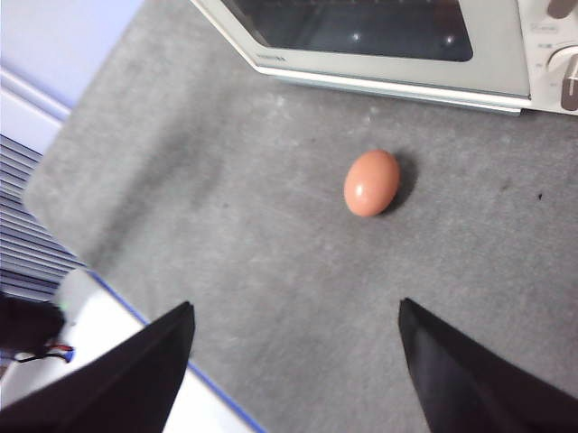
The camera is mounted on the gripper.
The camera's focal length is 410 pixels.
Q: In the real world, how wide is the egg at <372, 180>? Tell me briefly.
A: 4.3 cm
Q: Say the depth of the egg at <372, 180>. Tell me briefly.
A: I'd say 33.1 cm.
